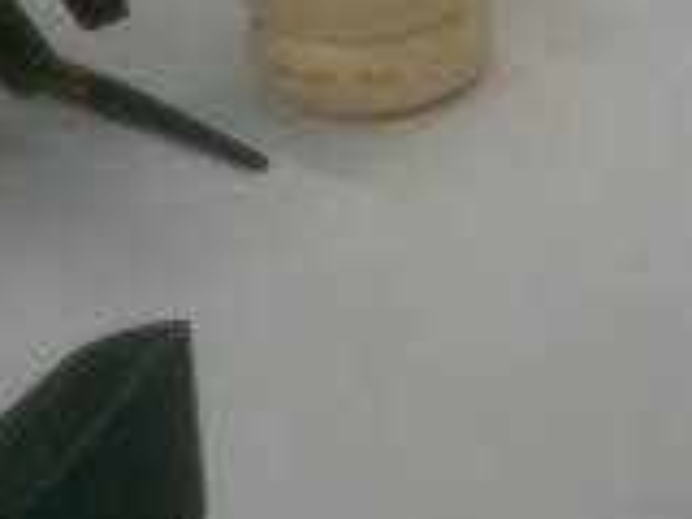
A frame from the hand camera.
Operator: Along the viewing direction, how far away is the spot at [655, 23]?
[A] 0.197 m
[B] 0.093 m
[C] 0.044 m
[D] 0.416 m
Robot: D
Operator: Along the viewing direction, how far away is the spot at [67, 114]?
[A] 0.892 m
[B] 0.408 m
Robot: B
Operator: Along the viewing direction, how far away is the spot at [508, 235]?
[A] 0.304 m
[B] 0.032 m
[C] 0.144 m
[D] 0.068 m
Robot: A
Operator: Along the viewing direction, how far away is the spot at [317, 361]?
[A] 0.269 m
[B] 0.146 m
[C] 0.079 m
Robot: A
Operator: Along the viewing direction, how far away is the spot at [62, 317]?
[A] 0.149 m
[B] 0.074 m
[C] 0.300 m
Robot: C
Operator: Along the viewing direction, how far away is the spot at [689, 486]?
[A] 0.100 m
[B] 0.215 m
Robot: B
